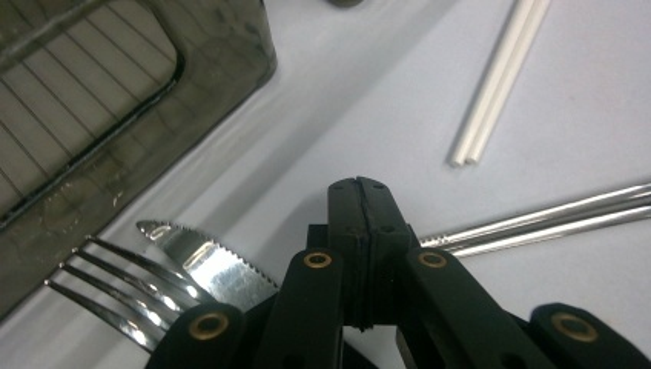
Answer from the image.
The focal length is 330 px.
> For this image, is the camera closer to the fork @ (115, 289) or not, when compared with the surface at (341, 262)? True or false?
False
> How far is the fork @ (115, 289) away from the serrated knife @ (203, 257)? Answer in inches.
About 1.2 inches apart.
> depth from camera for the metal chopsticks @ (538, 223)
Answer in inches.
Roughly 4.3 inches.
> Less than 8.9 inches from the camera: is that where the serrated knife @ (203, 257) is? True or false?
True
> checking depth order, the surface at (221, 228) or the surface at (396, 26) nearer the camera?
That's the surface at (221, 228).
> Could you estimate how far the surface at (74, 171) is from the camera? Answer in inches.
Somewhere near 3.5 inches.
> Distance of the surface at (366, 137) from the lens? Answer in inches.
About 4.8 inches from the camera.
